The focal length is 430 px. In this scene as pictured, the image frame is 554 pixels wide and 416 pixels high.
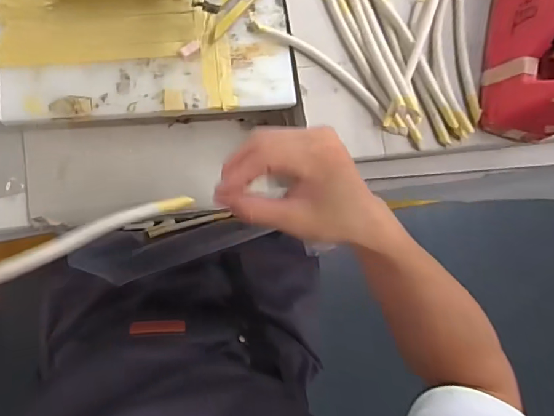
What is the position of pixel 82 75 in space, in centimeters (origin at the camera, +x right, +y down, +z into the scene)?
(-19.4, -13.3, 39.0)

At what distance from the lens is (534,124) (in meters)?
0.485

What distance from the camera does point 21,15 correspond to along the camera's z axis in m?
0.367

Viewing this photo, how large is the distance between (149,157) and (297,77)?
7.21 inches

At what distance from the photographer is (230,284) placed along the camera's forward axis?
2.167 feet

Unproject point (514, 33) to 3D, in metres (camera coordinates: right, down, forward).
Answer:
(0.236, -0.182, 0.488)

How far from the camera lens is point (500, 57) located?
49.7 cm

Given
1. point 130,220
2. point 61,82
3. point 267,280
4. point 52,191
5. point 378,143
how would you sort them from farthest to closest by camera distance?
point 267,280 > point 378,143 > point 52,191 > point 61,82 > point 130,220

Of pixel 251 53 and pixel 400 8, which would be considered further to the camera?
pixel 400 8

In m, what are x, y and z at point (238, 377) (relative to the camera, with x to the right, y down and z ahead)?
(-0.041, 0.159, 0.426)

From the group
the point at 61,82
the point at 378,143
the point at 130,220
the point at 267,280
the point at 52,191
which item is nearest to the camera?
the point at 130,220

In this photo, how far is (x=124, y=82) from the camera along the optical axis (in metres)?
0.401

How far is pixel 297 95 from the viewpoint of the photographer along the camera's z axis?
0.456 metres

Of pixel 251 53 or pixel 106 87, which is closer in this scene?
pixel 106 87

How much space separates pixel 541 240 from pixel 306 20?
177.9cm

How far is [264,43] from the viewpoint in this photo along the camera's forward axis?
445 mm

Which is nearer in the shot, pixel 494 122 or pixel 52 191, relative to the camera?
pixel 52 191

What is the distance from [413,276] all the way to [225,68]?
0.258 m

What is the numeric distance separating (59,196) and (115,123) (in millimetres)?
102

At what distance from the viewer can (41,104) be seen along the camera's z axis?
0.375 m

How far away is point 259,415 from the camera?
0.362 m

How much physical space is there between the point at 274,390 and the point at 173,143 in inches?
10.55

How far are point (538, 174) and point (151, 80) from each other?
31.26 inches
